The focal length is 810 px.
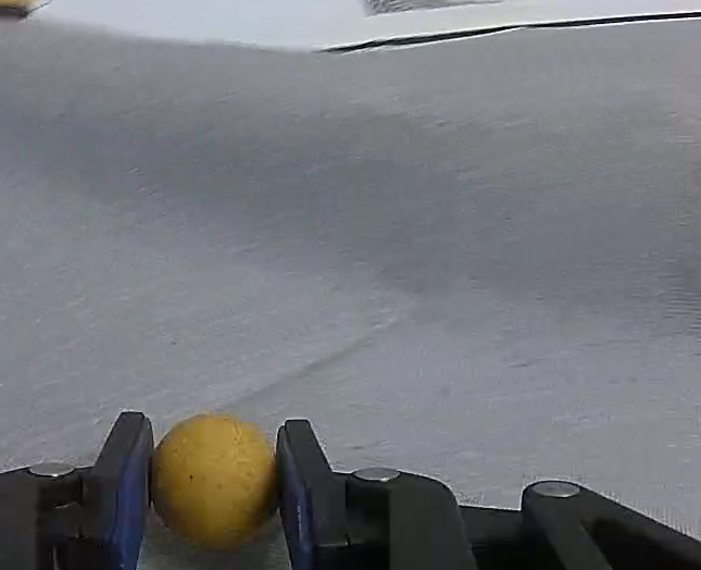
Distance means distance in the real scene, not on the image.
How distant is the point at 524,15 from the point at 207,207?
287mm

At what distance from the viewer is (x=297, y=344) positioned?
201mm

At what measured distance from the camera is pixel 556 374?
199 millimetres

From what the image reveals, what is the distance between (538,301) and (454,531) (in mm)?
138

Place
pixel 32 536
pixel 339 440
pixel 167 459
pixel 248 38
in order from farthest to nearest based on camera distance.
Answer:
pixel 248 38, pixel 339 440, pixel 167 459, pixel 32 536

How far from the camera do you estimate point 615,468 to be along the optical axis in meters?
0.176

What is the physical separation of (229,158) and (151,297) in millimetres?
57

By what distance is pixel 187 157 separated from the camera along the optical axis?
243 millimetres

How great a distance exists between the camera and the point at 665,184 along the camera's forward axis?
0.707ft

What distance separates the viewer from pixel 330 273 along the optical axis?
0.731 ft

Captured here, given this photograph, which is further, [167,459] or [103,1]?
[103,1]

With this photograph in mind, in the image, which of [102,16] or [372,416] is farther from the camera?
[102,16]

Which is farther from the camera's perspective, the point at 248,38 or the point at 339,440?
the point at 248,38

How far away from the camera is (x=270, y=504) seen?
12.7 centimetres

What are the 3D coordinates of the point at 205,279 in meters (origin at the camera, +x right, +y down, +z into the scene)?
(-0.038, -0.002, 0.215)

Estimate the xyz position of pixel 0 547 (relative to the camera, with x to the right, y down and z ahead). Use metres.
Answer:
(-0.035, 0.028, 0.075)

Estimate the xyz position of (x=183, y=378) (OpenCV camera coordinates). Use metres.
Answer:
(-0.039, 0.022, 0.186)

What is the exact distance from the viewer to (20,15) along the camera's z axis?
0.960 ft

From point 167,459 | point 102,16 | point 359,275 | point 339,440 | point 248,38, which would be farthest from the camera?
point 248,38

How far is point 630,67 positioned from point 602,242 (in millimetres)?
213

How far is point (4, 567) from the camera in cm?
7.1

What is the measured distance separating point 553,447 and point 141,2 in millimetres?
275

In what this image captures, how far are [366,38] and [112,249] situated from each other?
220mm
